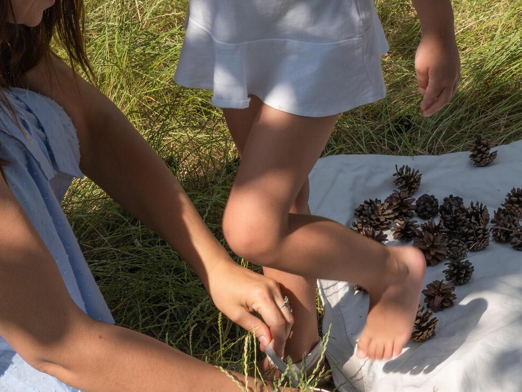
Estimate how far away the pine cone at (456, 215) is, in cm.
235.0
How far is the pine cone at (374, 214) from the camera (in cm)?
237.5
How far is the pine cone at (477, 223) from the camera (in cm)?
230.3
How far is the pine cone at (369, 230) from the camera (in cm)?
234.8
